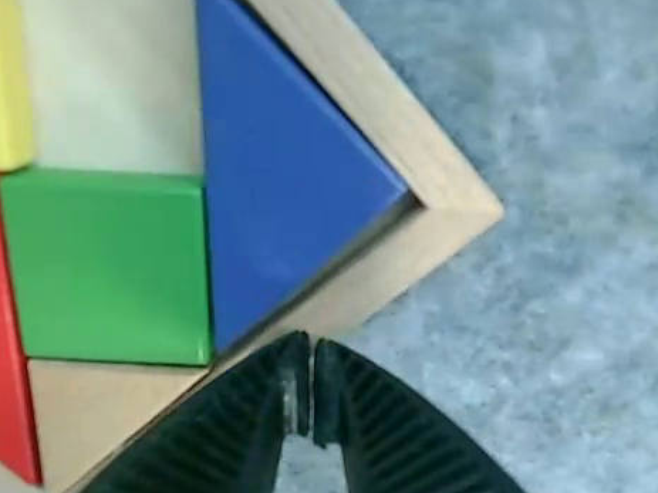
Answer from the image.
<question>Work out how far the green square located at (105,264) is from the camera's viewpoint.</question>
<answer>11.6 centimeters</answer>
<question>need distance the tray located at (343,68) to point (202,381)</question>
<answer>6.7 centimeters</answer>
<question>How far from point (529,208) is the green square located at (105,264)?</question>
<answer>7.7 centimeters</answer>
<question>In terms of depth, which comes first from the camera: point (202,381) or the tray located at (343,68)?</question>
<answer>the tray located at (343,68)</answer>
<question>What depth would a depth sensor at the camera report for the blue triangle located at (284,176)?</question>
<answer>10.9 centimeters</answer>
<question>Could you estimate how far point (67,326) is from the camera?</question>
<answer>12.1 centimeters</answer>
